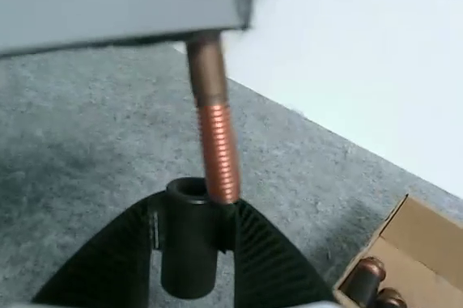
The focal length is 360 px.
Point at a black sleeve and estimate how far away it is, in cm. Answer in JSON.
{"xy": [187, 236], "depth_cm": 11.5}
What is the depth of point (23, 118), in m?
0.340
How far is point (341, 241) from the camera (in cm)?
30.9
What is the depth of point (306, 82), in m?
0.479
